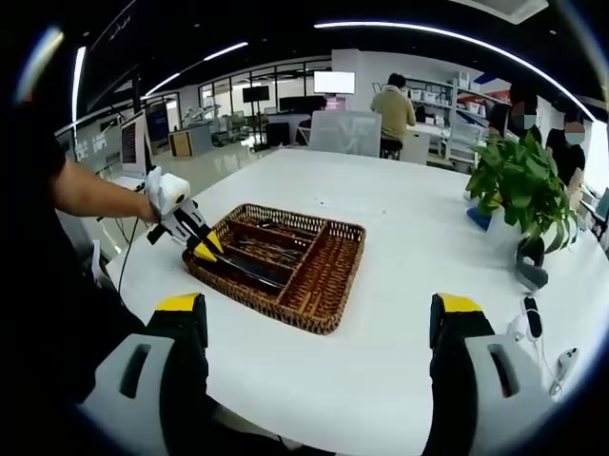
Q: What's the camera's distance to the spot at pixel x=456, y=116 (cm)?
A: 352.7 centimeters
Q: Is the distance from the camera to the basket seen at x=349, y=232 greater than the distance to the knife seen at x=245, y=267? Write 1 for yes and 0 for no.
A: 1
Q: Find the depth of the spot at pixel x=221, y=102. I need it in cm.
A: 530.5 centimeters
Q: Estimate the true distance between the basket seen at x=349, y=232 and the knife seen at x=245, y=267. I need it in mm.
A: 249 millimeters
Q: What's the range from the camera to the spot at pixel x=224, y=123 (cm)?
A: 490.8 centimeters
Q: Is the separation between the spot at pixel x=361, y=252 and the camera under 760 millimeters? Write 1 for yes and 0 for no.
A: 1
